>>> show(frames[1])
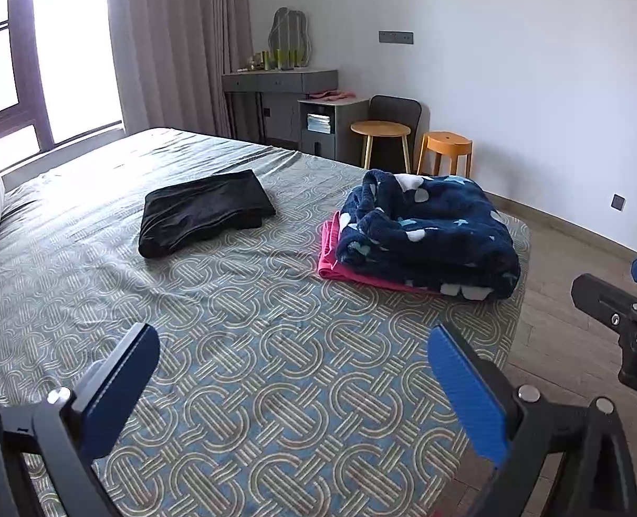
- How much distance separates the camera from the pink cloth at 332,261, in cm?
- 46 cm
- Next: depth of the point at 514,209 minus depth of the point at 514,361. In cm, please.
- 83 cm
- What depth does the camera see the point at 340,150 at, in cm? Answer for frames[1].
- 198 cm
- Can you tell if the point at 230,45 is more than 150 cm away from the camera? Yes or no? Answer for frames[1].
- yes
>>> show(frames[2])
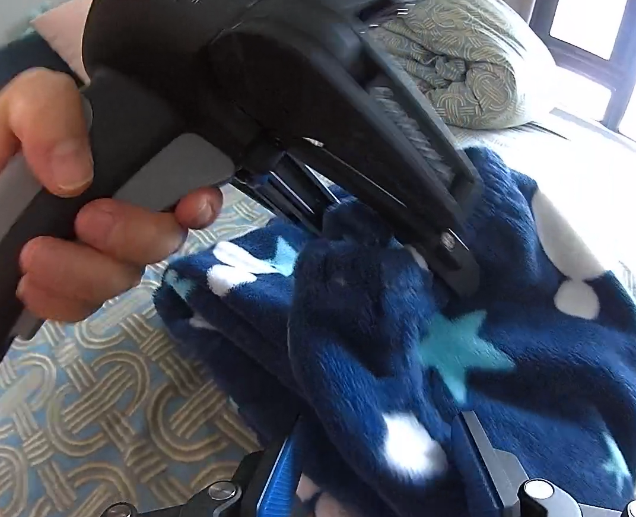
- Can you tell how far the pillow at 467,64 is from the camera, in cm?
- 63 cm
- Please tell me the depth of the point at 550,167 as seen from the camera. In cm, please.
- 57 cm
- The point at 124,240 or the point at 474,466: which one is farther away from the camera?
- the point at 124,240
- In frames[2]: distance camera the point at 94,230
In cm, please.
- 10 cm
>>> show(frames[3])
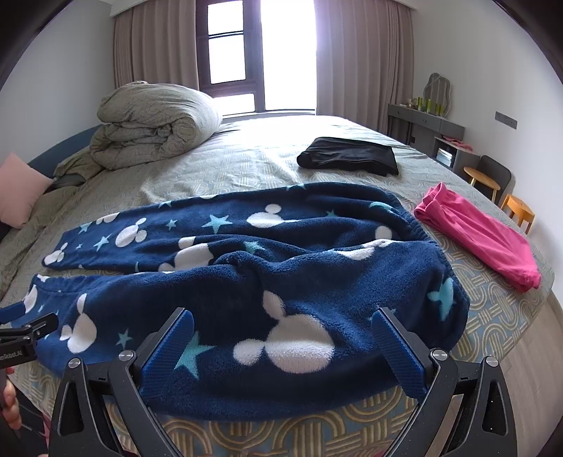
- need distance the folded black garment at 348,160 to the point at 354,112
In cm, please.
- 193 cm
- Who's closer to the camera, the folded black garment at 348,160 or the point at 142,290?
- the point at 142,290
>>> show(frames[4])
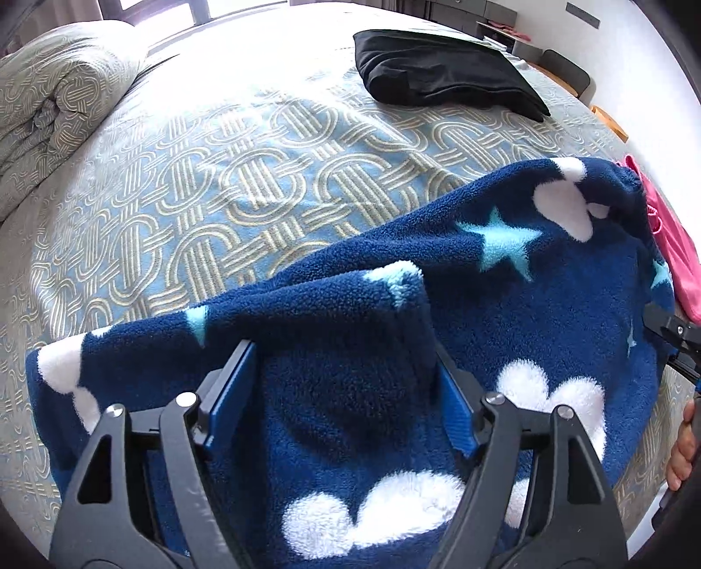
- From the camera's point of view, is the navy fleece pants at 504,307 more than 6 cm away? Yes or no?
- yes
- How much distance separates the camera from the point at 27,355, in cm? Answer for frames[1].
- 33 cm
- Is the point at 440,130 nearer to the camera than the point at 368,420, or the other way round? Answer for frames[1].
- the point at 368,420
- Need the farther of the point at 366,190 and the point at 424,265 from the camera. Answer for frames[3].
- the point at 366,190
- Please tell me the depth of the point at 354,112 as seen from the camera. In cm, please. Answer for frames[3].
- 191 cm
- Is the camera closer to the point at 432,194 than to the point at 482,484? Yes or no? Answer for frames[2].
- no
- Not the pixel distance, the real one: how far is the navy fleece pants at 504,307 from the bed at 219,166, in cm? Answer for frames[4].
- 24 cm
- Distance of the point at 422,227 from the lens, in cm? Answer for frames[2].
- 11 cm
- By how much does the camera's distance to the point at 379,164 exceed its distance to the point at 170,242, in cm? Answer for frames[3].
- 21 cm
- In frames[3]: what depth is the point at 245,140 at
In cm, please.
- 83 cm
